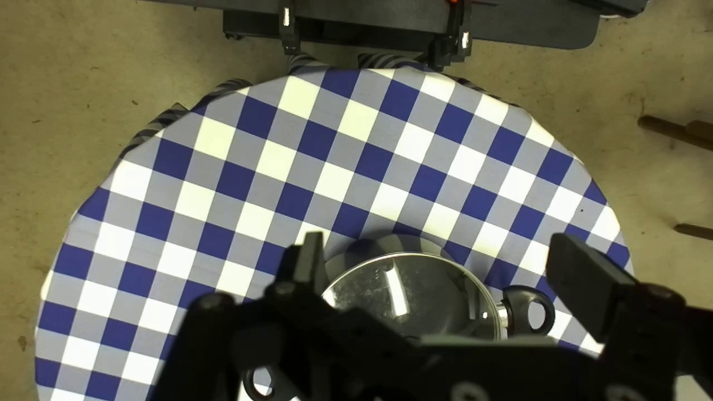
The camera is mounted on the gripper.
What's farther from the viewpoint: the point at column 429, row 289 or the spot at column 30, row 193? spot at column 30, row 193
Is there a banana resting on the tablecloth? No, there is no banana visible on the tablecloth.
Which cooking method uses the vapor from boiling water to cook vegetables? Steaming.
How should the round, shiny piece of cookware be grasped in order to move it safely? Firmly, by its black handles.
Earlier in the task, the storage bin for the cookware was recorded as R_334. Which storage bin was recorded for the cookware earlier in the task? The recorded storage bin was R_334.
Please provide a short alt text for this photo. A robot gripper reaches over a shiny, round piece of cookware on a checkered tablecloth.
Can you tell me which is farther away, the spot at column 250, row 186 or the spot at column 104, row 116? spot at column 104, row 116
